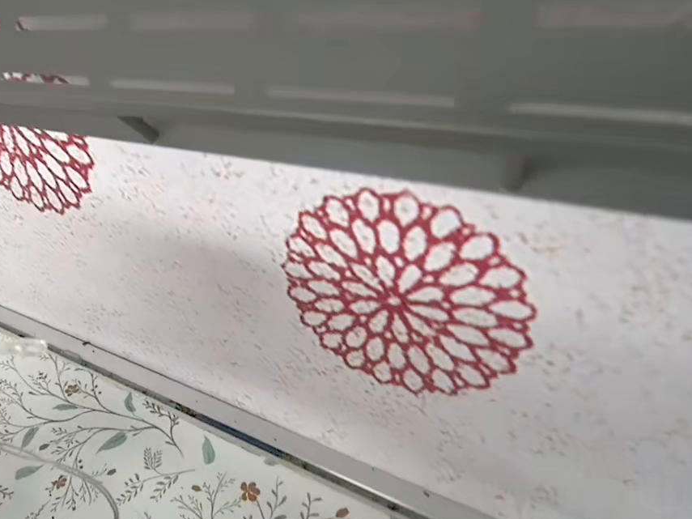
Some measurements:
Given 7 inches, is pixel <625, 342> nearer the camera than that? Return a boolean.
false
For pixel <481, 317> and pixel <121, 490>, whose distance to the camera is larger? Answer in a sentence.
That would be pixel <121, 490>.
Please give distance of pixel <46, 187> from pixel <121, 490>. Answer in inches. Tell me briefly.
Estimated: 11.2 inches.
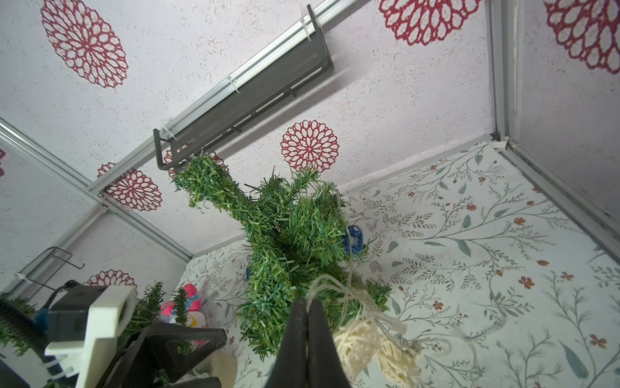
Given 10 inches, is pixel <141, 108> nearer the camera than that? Return a boolean.
false
For pixel <64, 129> and pixel <173, 264>, whose distance to the camera is larger? Answer in a sentence.
That would be pixel <173, 264>.
Please give distance of pixel <141, 108> from pixel <146, 243>. Answer in inches. Tell me briefly.
Estimated: 21.3 inches.
